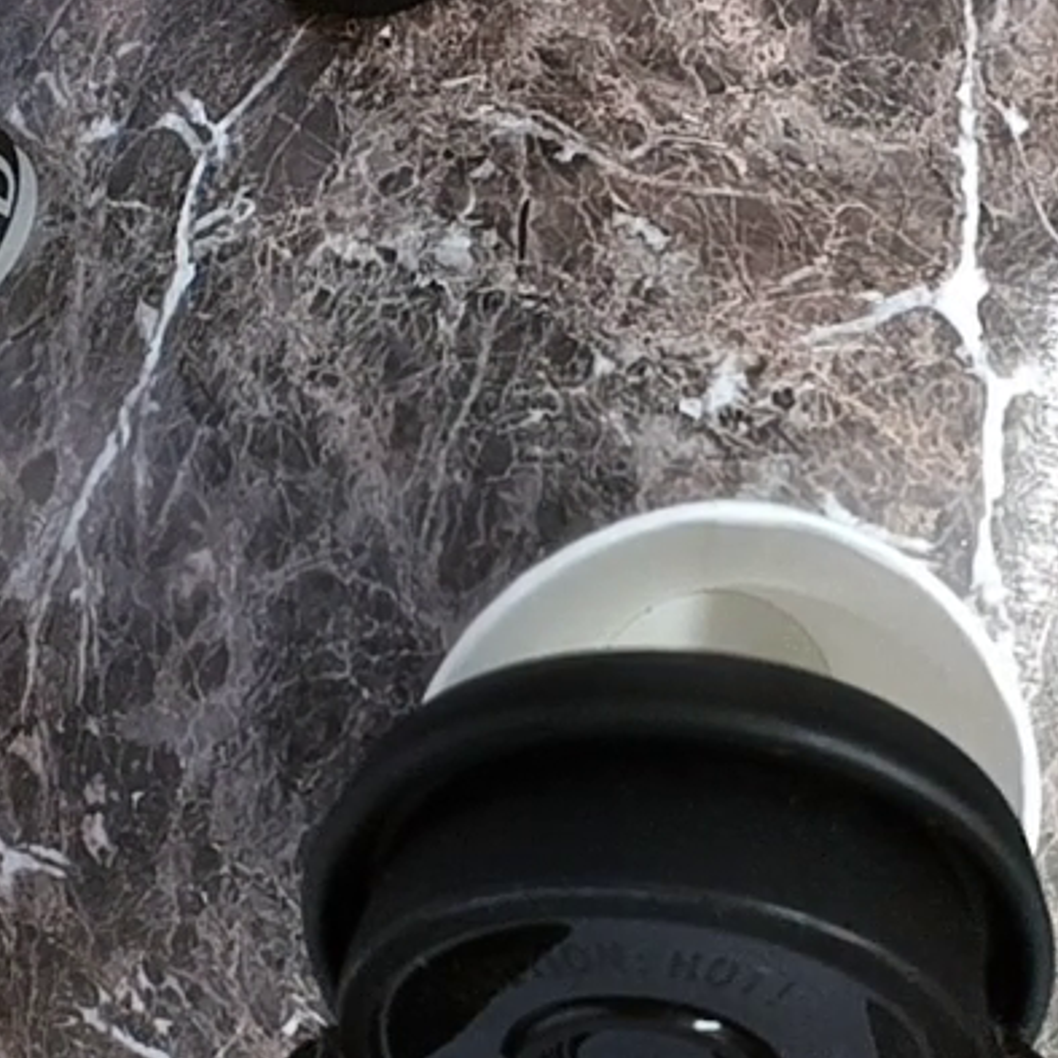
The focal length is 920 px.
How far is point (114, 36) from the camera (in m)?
0.234
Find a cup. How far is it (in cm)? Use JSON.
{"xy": [753, 581], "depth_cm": 22.7}
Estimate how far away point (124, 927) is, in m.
0.243
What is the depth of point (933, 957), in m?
0.075
